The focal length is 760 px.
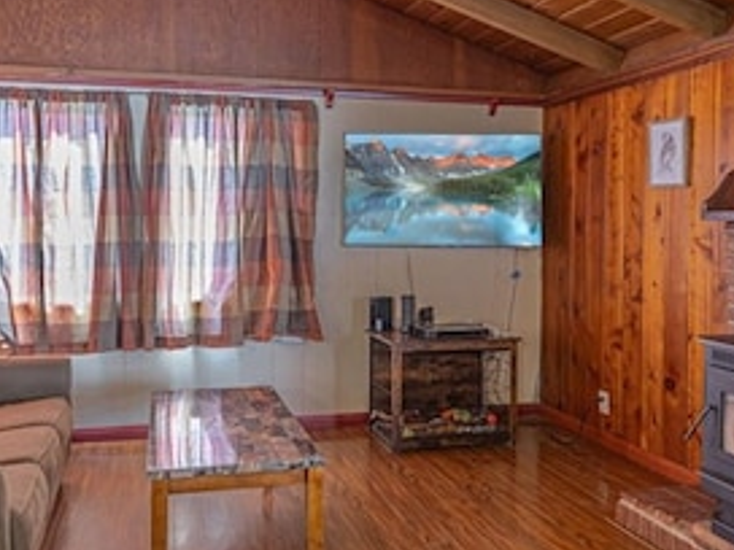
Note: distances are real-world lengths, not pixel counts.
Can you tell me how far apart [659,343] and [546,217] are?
4.29ft

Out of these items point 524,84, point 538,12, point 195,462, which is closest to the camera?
point 195,462

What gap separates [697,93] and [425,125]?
1659mm

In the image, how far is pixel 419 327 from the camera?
4571mm

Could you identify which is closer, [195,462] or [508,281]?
[195,462]

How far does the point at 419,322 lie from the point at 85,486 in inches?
81.0

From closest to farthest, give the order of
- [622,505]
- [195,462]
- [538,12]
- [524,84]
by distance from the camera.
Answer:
1. [195,462]
2. [622,505]
3. [538,12]
4. [524,84]

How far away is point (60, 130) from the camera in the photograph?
4.19m

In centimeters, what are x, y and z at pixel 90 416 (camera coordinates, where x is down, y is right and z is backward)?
(81, -160, -442)

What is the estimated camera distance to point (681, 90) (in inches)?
152

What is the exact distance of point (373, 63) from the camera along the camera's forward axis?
181 inches

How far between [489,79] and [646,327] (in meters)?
1.82

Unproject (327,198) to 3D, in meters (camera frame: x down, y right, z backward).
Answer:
(-0.49, -0.25, -4.72)

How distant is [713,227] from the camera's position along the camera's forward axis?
12.1 feet

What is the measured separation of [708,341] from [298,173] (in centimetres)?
248

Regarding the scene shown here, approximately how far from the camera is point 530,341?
16.8 ft

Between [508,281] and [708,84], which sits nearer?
[708,84]

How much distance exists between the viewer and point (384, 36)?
4610 millimetres

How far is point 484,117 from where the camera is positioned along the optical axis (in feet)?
16.2

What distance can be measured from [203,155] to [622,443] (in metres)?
2.87

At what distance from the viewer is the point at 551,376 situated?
5.07 meters

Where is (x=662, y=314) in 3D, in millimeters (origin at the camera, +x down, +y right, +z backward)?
(190, 1527, -4029)

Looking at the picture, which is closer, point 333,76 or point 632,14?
point 632,14
